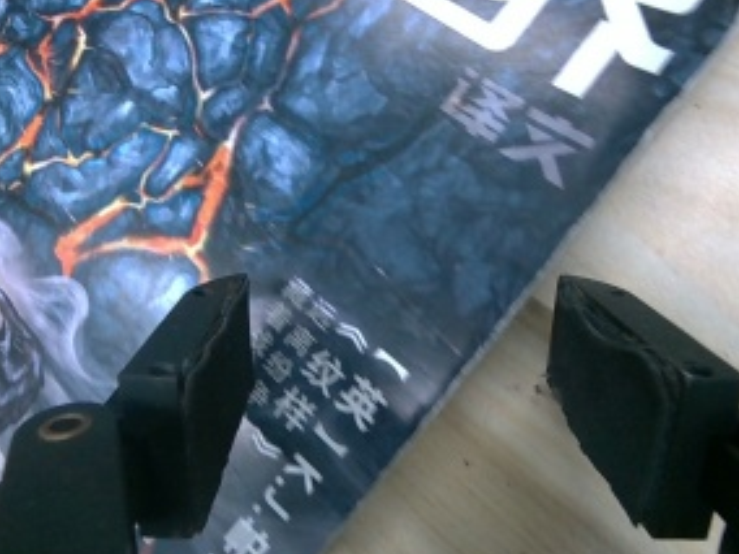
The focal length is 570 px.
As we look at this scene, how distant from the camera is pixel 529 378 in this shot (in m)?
0.113

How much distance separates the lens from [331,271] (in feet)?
0.359

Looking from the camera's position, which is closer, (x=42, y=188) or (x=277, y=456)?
(x=277, y=456)

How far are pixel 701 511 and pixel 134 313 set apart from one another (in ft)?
0.338

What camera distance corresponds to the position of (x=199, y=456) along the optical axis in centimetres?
6.8

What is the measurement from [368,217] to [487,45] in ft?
0.138

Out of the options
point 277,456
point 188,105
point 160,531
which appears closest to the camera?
point 160,531

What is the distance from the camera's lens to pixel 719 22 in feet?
0.345

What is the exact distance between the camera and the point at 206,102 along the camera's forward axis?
0.123m

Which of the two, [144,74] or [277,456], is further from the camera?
[144,74]

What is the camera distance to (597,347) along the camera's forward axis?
0.079m

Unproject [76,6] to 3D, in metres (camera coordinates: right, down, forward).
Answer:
(-0.070, -0.064, 0.132)

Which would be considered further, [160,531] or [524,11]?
[524,11]

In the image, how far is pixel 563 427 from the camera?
0.110m

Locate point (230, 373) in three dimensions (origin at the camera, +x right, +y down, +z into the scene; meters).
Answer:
(-0.020, 0.014, 0.080)

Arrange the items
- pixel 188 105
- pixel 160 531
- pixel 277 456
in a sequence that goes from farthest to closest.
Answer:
pixel 188 105 > pixel 277 456 > pixel 160 531

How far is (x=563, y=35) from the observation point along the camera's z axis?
0.110m

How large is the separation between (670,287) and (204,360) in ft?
0.294

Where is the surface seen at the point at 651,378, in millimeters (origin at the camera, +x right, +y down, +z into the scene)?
(33, 12, 68)

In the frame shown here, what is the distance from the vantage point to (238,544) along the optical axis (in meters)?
0.100

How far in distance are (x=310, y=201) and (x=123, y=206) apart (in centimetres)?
4.2

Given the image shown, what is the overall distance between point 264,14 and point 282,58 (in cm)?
1.2
